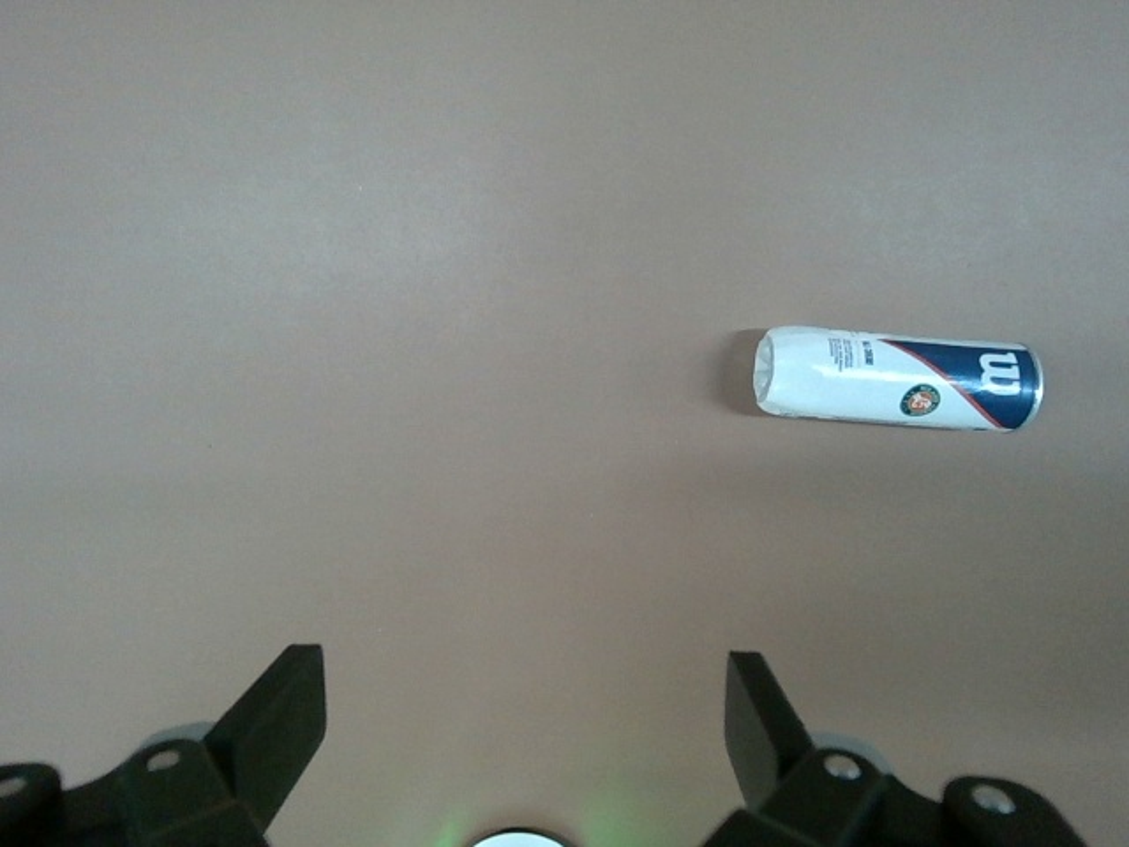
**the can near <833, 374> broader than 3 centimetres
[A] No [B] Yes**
[B] Yes

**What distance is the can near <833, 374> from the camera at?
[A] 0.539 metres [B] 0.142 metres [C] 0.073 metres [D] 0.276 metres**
[A] 0.539 metres

